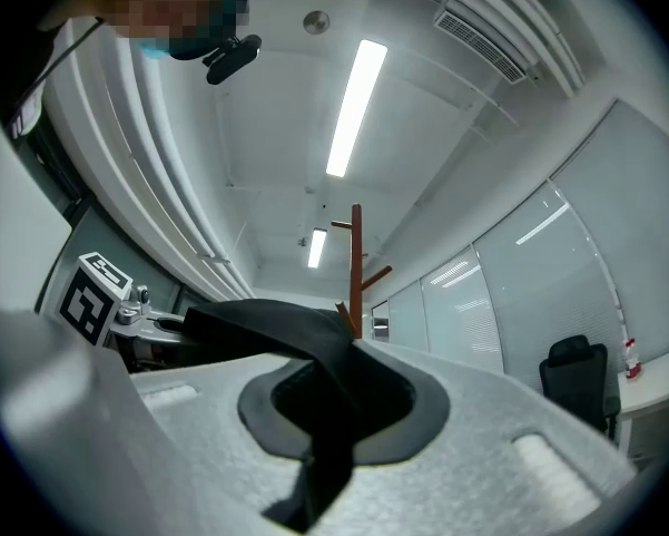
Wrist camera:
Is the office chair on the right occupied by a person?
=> No, the office chair is empty.
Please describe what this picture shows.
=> A wide-angle view from a gripper shows a black strap-like item in front of the camera, with a brown wooden stand with pegs, a cube bearing a black-and-white marker, a dark office chair and ceiling lights in a white room.
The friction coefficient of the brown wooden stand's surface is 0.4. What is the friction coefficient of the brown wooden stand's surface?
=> The friction coefficient of the brown wooden stand's surface is 0.4.
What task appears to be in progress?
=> Handling a black strap-like item
How far is the coat rack at (357, 269) from me, looking through this camera?
=> That's 0.47 m.
Range to the point at (316, 158)?
=> 1.95 m or so.
camera to the spot at (308, 356) distance pls
=> It's about 0.09 m away.
Which has the larger distance to the camera, the point at (432, 166) or the point at (325, 276)?
=> The point at (325, 276) sits farther back.
